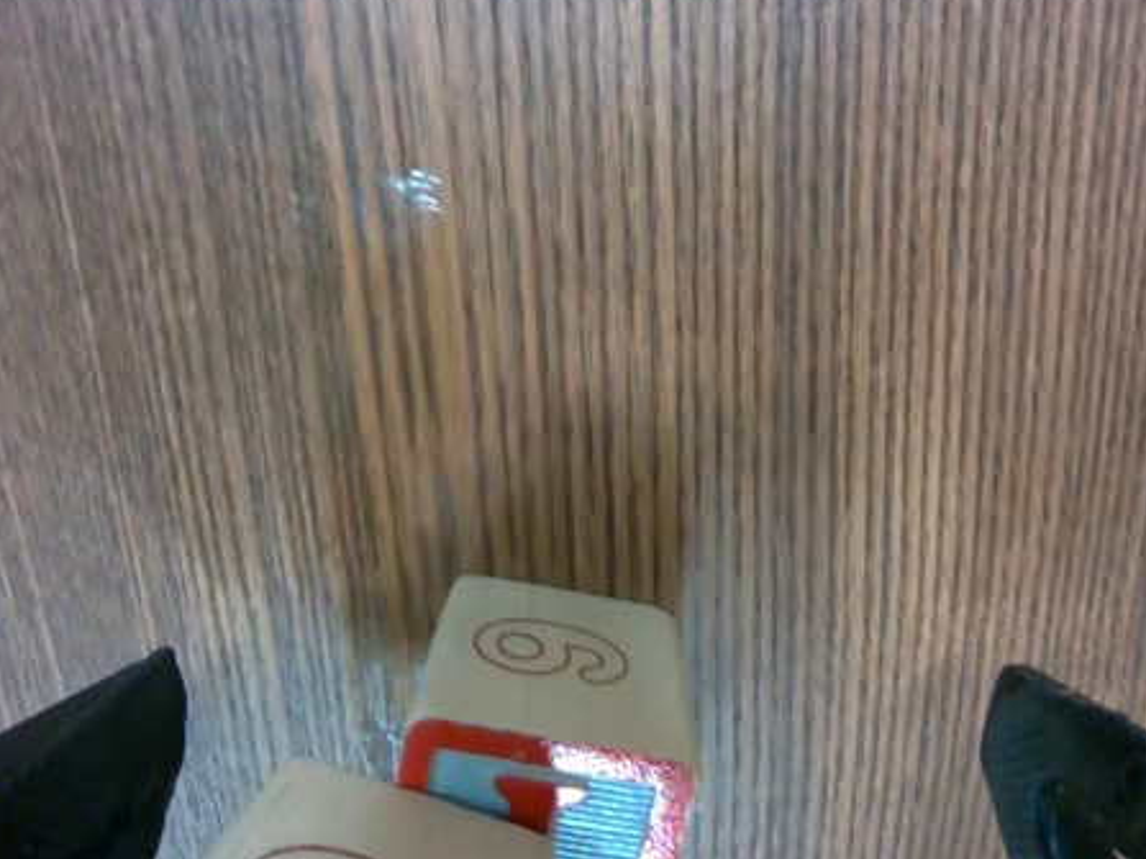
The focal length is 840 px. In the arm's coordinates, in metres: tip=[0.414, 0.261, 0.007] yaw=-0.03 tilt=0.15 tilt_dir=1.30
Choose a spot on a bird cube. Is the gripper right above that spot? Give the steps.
Bird cube: at (555, 744)
Going straight down, the gripper lands at: (583, 704)
Gap right in the picture ≈ -0.003 m
Gap up in the picture ≈ 0.006 m (measured parallel to the ground, though from here the point appears below the landing spot)
Picture right, in the arm's axes = (cos(yaw), sin(yaw)) = (cos(-0.03), sin(-0.03)) = (1.000, -0.030)
Picture up, in the arm's axes = (-sin(yaw), cos(yaw)) = (0.030, 1.000)
Move = gap right × picture right + gap up × picture up = -0.003 × (1.000, -0.030) + 0.006 × (0.030, 1.000) = (-0.003, 0.006) m
Target = tip + move = (0.414, 0.261) + (-0.003, 0.006) = (0.411, 0.267) m
Length of the move = √((-0.003)² + 0.006²) = 0.007 m
Lined up (within 0.02 m)? 0.007 < 0.02, so yes
